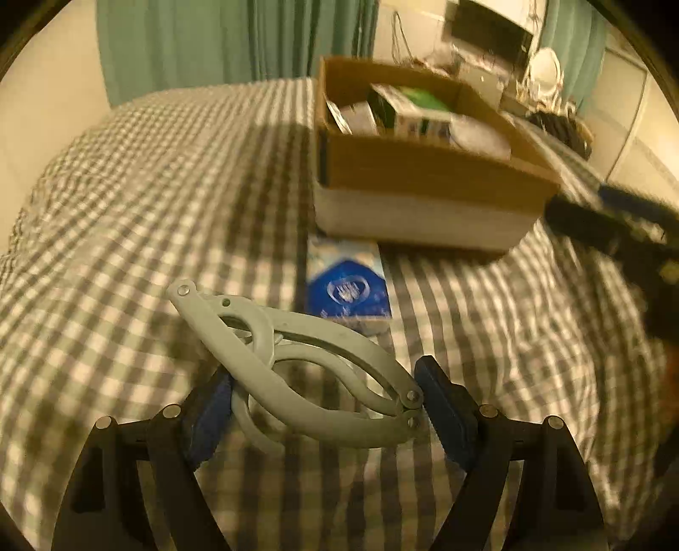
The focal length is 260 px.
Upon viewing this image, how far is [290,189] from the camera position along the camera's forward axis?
0.770ft

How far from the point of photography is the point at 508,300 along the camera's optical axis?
0.187 metres

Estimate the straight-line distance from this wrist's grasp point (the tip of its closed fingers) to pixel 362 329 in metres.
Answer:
0.036

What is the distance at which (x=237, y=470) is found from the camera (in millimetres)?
93

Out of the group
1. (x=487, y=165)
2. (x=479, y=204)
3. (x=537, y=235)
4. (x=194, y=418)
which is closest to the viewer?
(x=194, y=418)

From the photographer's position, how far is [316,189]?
0.538 ft

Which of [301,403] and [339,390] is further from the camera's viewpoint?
[339,390]

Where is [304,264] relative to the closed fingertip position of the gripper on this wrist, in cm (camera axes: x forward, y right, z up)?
(6.3, -1.9, 5.5)

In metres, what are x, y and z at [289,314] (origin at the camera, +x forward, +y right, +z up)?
(0.118, -0.018, -0.011)

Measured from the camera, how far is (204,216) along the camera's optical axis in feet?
0.628

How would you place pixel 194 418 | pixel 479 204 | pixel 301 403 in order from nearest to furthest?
pixel 194 418
pixel 301 403
pixel 479 204

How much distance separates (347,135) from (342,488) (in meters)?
0.180

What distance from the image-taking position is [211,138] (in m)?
0.283

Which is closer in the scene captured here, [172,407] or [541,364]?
[172,407]

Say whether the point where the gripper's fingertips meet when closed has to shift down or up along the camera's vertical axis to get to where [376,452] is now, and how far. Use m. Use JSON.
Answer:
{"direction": "down", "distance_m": 0.051}

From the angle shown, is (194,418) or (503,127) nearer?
(194,418)

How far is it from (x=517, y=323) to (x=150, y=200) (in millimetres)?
340

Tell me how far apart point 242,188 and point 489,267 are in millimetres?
236

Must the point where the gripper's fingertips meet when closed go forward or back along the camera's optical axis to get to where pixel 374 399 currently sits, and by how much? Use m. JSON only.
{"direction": "back", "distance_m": 0.028}

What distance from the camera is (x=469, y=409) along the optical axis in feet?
0.240

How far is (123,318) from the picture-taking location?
0.120m

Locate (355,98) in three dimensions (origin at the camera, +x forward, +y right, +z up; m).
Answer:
(0.265, 0.032, 0.245)

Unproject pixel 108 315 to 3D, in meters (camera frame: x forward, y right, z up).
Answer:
(0.115, -0.133, -0.015)

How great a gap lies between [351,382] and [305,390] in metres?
0.042

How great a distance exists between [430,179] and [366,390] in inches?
4.96

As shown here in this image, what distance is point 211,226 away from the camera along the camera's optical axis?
0.186 m
